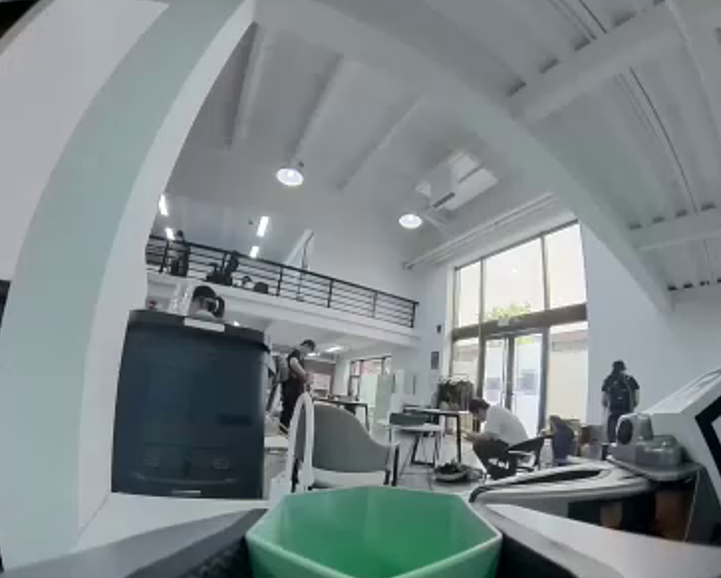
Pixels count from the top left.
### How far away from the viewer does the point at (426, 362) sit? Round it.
approximately 690 centimetres

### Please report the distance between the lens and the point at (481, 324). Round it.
approximately 612 centimetres

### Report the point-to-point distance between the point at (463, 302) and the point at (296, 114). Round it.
approximately 515 centimetres

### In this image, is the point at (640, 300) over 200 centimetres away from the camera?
yes

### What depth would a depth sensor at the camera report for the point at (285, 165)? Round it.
approximately 616 centimetres

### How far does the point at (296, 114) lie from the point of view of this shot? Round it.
approximately 515 centimetres

